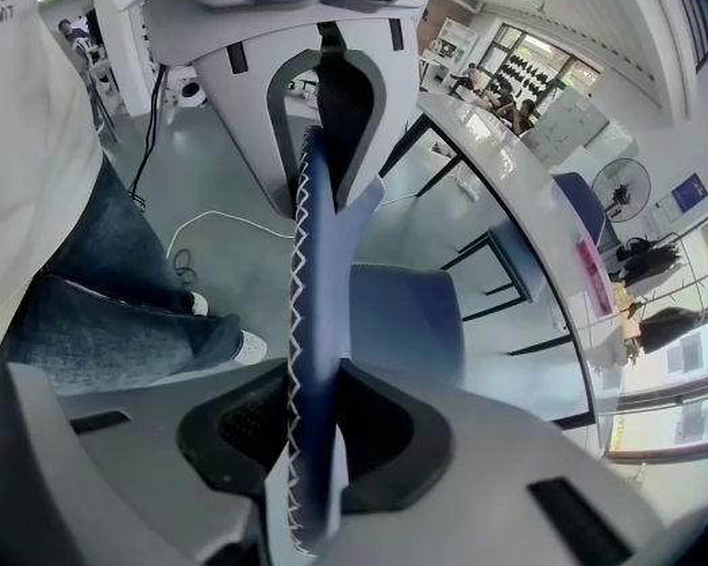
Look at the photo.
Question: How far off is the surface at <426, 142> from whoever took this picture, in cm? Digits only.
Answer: 224.6

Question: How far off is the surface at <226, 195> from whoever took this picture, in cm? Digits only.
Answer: 93.1

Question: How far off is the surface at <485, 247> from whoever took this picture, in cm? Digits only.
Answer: 140.6

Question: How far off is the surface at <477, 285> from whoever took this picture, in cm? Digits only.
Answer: 126.7

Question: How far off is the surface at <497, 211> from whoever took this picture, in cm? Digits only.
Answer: 168.4

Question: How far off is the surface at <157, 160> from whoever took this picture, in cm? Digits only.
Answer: 83.0

